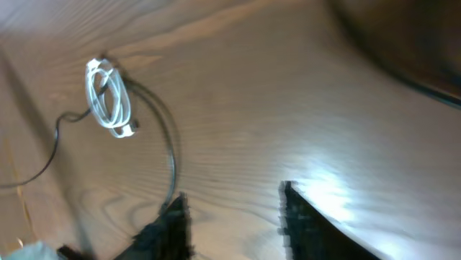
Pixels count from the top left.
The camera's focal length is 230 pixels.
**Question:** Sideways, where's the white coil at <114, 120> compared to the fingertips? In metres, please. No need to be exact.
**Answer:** 0.16 metres left

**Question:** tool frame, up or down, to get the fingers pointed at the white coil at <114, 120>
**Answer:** down

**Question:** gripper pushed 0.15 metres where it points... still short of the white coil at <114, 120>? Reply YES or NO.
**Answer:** YES

